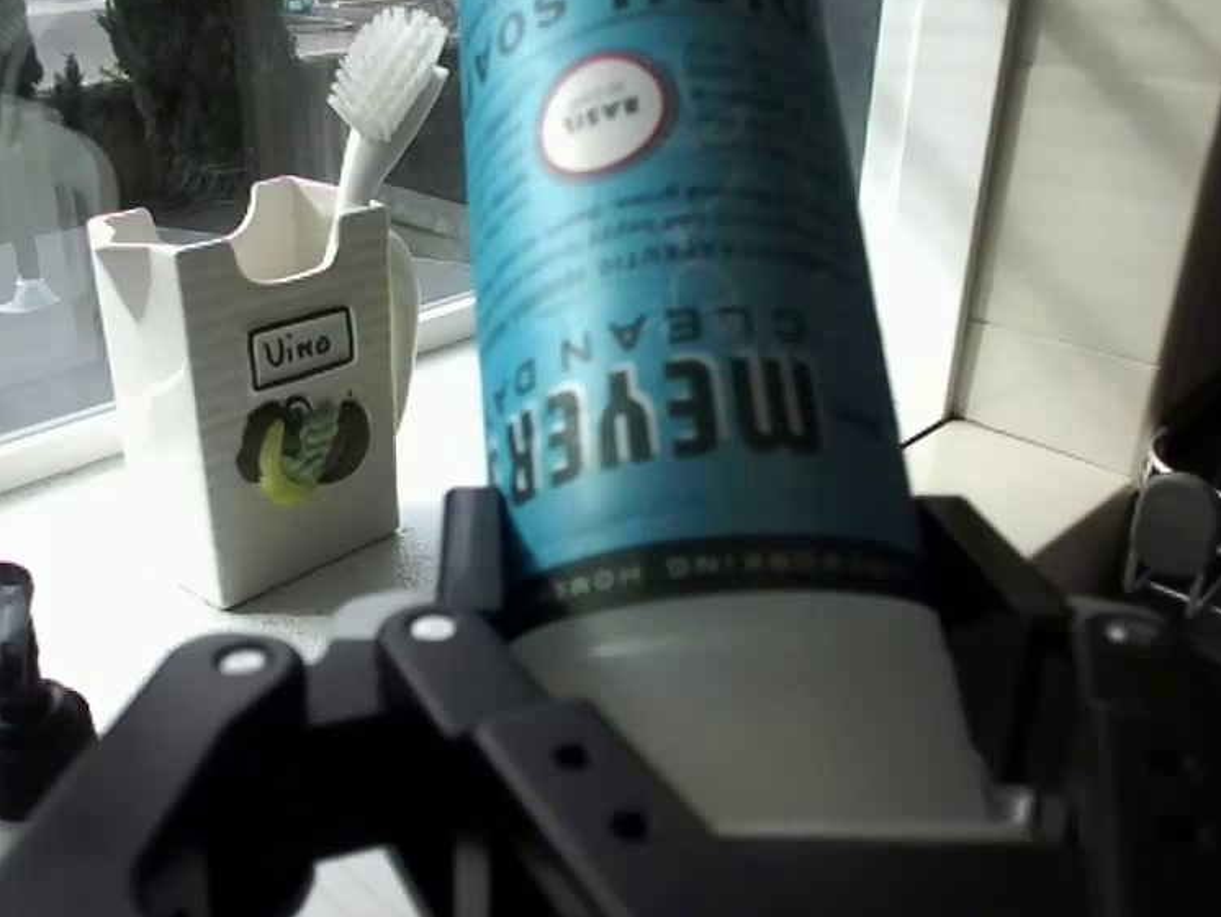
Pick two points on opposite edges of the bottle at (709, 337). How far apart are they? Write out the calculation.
Physical size ~ 5.2 cm
Endpoints: (483, 384), (872, 304)
Size in pixels = sqrt((872 - 483)**2 + (384 - 304)**2) = 397 px
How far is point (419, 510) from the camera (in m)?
0.66
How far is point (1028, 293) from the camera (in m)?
0.71
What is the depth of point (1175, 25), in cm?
61.9
